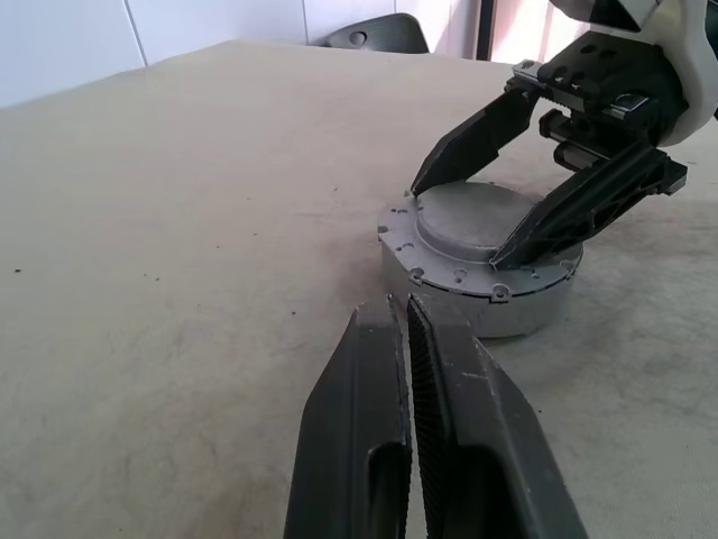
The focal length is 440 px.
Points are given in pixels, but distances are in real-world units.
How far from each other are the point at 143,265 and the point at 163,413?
110mm

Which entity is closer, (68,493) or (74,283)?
(68,493)

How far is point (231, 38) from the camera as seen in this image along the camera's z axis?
2.643 ft

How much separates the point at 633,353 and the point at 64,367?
24.8 centimetres

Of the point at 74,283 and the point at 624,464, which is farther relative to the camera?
the point at 74,283

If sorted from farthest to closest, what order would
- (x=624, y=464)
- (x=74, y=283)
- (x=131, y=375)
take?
(x=74, y=283) → (x=131, y=375) → (x=624, y=464)

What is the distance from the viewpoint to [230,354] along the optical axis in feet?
0.651

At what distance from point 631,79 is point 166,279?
0.775 ft

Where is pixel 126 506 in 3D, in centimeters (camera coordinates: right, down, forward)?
(-7.5, 7.8, 14.6)

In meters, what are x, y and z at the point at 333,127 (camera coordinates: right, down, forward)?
(-0.020, -0.135, 0.420)

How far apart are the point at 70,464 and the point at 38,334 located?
3.32 inches

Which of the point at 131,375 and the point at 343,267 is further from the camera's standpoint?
the point at 343,267

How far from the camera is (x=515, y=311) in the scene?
18.4 cm

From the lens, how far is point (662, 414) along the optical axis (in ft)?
0.535

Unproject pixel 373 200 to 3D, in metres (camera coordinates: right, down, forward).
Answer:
(0.013, -0.048, 0.303)

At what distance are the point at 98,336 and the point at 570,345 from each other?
0.711 ft

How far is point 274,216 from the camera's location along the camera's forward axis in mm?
292

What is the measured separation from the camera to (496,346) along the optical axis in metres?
0.194

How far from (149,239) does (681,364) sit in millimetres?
285

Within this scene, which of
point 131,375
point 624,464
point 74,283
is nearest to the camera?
point 624,464

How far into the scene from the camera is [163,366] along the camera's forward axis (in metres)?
0.194

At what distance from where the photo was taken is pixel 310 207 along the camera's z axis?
0.300 metres

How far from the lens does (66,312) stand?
0.739 ft
